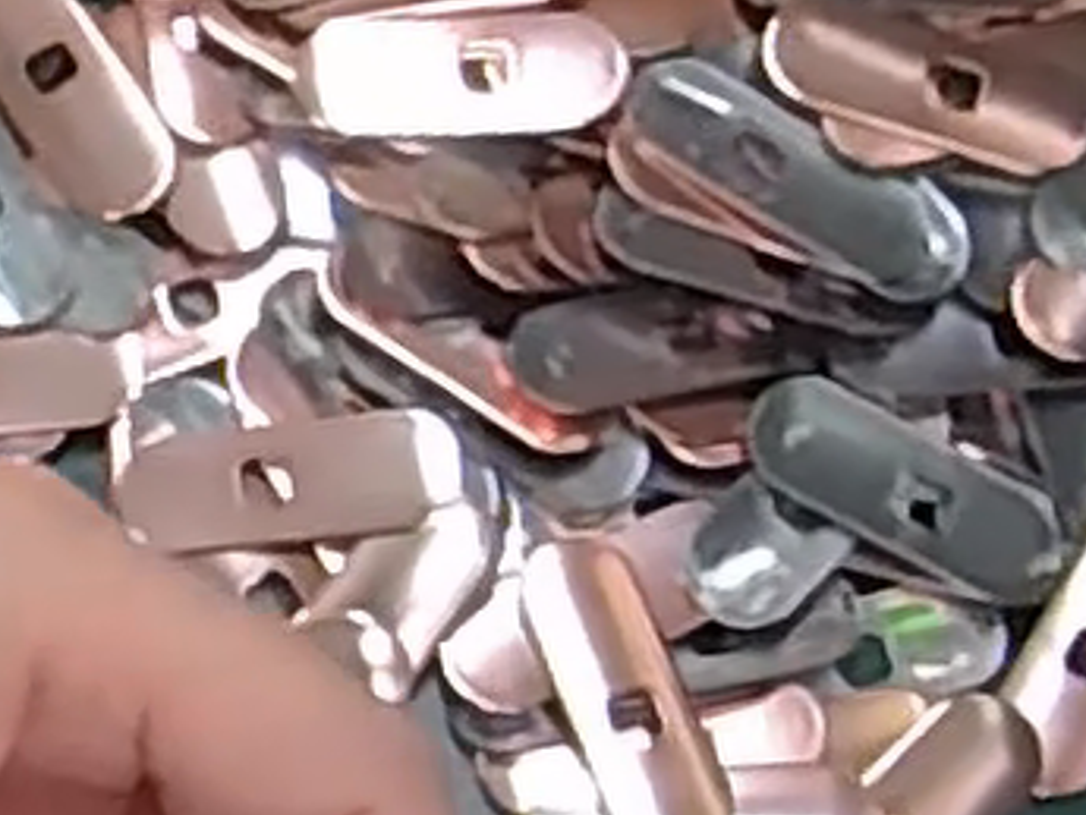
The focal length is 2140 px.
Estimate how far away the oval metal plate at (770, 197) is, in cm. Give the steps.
Edges: (626, 94), (964, 277)
Real span ≈ 5.9 cm
Span in pixels = √((964 − 626)² + (277 − 94)²) = 384 px
Distance = focal length × real span / span in pixels = 2140 × 5.9 / 384 = 32.9 cm
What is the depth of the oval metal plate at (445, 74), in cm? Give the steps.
Edges: (297, 80), (630, 72)
Real span ≈ 5.1 cm
Span in pixels = √((630 − 297)² + (80 − 72)²) = 333 px
Distance = focal length × real span / span in pixels = 2140 × 5.1 / 333 = 32.8 cm
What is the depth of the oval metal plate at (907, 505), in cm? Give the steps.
Edges: (753, 408), (1060, 574)
Real span ≈ 5.2 cm
Span in pixels = √((1060 − 753)² + (574 − 408)²) = 349 px
Distance = focal length × real span / span in pixels = 2140 × 5.2 / 349 = 31.9 cm
